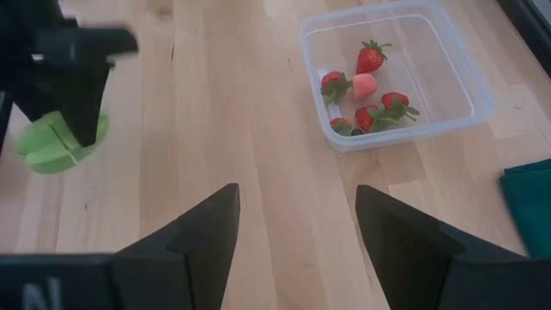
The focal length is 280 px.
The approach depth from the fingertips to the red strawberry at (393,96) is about 0.223 meters.
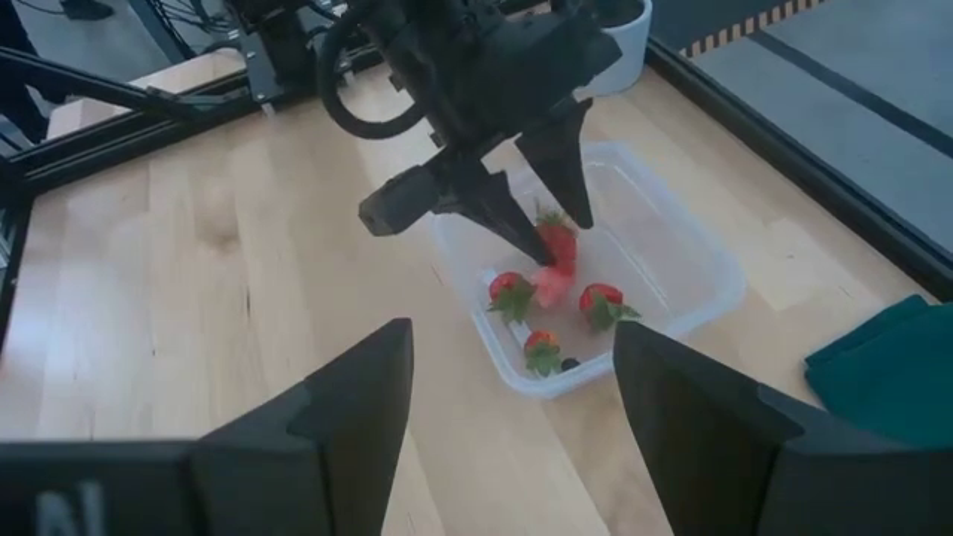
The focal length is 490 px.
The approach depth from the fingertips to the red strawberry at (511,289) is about 0.240 meters.
